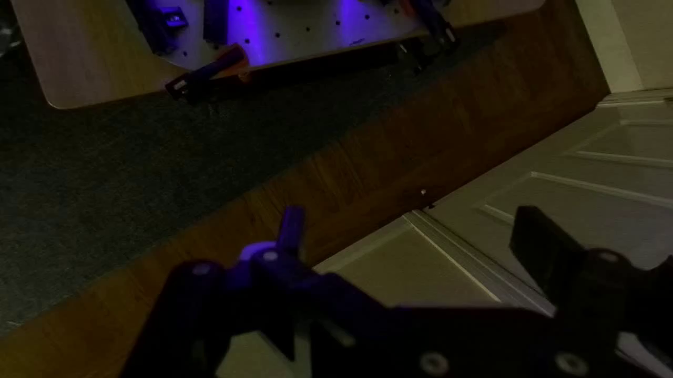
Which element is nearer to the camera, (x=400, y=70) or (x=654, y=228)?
(x=654, y=228)

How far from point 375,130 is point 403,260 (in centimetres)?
51.5

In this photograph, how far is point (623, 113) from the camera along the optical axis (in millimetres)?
1382

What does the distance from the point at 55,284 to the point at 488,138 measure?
1724 mm

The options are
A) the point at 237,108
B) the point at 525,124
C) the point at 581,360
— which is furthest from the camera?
the point at 525,124

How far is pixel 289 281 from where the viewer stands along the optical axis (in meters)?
0.10

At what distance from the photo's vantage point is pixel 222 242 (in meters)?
1.47

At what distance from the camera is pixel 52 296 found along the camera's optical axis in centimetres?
142.6

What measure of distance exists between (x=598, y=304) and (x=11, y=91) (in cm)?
168.6

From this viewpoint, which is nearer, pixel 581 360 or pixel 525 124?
pixel 581 360

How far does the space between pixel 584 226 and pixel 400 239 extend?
1.922ft

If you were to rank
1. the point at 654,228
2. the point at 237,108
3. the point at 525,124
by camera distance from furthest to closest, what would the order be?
the point at 525,124
the point at 237,108
the point at 654,228

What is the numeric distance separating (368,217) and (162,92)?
3.583ft

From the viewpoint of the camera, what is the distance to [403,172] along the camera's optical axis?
4.934 ft

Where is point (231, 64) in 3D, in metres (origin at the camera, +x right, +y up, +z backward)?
(-0.139, 0.163, -0.500)

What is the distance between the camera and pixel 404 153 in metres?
1.49

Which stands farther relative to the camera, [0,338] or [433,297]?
[0,338]

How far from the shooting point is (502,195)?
128.7cm

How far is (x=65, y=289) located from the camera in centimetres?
142.7

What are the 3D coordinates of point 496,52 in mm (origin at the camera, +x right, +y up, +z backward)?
(603, 527, -1474)

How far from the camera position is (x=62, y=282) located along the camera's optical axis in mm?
1421

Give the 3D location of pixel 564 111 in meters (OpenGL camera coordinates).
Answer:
(0.905, 0.316, -1.544)

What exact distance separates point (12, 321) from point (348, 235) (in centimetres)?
128.3
